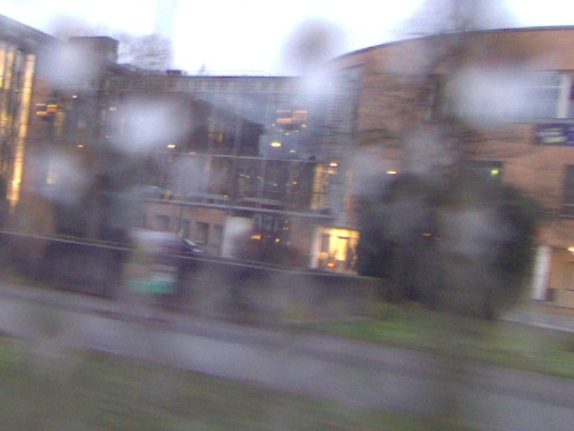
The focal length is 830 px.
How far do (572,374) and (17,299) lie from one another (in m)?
7.87

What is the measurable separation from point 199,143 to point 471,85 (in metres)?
15.3

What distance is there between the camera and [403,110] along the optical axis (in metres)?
18.3

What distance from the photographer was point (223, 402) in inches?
250

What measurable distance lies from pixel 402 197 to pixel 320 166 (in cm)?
192

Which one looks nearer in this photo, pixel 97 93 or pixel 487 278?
pixel 487 278

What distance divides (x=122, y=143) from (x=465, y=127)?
55.1 ft

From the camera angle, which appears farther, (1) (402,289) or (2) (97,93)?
(2) (97,93)

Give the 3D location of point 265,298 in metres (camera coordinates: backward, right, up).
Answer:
(-13.04, -0.36, -1.26)

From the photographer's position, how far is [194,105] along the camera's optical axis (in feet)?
69.0

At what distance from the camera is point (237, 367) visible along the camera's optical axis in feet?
28.2

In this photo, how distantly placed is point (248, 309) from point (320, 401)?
250 inches

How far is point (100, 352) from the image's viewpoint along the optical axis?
8059 mm

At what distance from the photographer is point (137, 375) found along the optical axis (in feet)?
23.4

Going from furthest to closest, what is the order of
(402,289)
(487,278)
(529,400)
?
(402,289) → (529,400) → (487,278)

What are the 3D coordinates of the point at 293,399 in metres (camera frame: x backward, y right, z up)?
(-6.76, 0.04, -1.44)

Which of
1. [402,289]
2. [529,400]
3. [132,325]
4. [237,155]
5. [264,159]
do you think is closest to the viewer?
[529,400]

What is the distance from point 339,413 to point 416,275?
45.5 feet

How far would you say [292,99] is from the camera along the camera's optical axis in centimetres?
1771

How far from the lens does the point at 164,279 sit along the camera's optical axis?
1155cm

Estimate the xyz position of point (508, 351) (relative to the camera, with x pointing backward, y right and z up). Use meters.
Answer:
(-13.09, 3.31, -2.00)

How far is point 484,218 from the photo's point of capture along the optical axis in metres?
5.39

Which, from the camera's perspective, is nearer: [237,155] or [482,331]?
[482,331]
